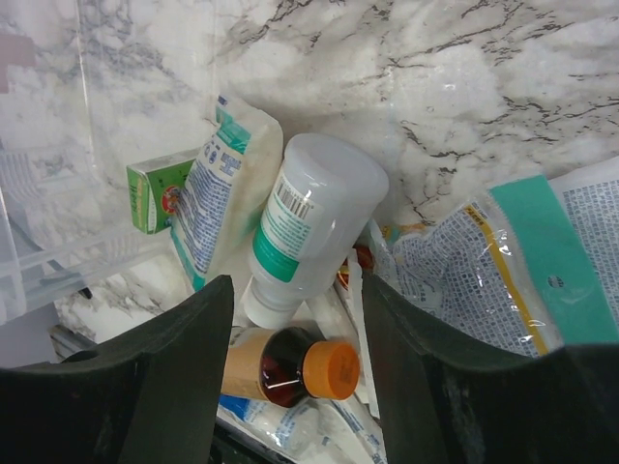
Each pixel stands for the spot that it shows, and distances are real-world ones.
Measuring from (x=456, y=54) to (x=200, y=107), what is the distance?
0.153m

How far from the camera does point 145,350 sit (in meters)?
0.078

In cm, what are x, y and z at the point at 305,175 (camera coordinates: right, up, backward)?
(-0.3, 2.3, -14.7)

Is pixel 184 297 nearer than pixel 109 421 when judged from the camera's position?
No

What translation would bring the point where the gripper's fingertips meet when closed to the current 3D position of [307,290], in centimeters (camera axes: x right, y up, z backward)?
(0.4, -0.7, -2.7)

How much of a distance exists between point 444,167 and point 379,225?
0.042 meters

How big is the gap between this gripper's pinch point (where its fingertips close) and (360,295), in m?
0.043

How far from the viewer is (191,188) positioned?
180mm

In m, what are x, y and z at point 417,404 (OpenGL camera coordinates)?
(0.020, -0.033, -0.073)

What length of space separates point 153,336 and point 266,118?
93mm

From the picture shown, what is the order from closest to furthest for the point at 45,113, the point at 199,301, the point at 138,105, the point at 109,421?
the point at 109,421
the point at 199,301
the point at 138,105
the point at 45,113

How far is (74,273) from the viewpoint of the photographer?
19.6cm

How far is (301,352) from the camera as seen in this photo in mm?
202

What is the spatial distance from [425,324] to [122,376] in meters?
0.066

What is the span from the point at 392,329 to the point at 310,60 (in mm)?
137

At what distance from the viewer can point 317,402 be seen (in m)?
0.249

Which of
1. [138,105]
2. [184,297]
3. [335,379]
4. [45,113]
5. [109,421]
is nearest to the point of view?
[109,421]

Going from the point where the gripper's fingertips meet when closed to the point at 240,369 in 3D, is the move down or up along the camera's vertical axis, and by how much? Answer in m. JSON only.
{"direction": "down", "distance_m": 0.057}

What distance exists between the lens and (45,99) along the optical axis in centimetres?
35.3

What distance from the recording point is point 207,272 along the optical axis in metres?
0.169

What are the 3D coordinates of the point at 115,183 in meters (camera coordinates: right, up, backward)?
(-0.168, 0.043, -0.323)

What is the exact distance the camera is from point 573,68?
0.402 feet

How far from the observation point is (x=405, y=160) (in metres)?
0.166

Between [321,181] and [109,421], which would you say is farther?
[321,181]

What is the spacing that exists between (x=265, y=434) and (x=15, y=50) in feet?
1.359

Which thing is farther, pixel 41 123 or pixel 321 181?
pixel 41 123

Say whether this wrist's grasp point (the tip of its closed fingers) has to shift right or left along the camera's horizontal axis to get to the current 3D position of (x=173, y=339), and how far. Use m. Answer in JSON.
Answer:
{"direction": "left", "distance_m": 0.025}
